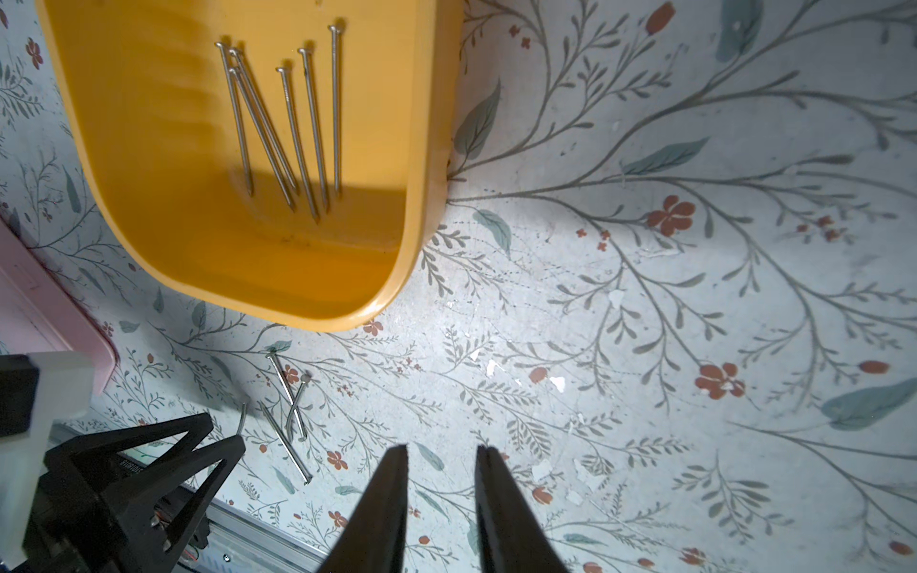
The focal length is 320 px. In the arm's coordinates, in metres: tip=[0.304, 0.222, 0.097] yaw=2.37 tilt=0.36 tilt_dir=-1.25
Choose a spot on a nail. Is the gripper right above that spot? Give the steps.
Nail: pixel (284, 76)
Spot straight below the gripper: (500, 332)
Gap right in the picture ≈ -0.116 m
Gap up in the picture ≈ 0.120 m
Picture right, in the arm's axes = (cos(yaw), sin(yaw)) = (cos(2.37), sin(2.37)) = (-0.717, 0.697)
Picture up, in the arm's axes = (-sin(yaw), cos(yaw)) = (-0.697, -0.717)
Move = gap right * picture right + gap up * picture up = -0.116 * (-0.717, 0.697) + 0.120 * (-0.697, -0.717) = (0.000, -0.167) m
New position = tip + move = (0.304, 0.222) + (0.000, -0.167) = (0.304, 0.055) m
Distance to move = sqrt(0.000^2 + (-0.167)^2) = 0.167 m
Lined up (within 0.02 m)? 0.167 >= 0.02, so no
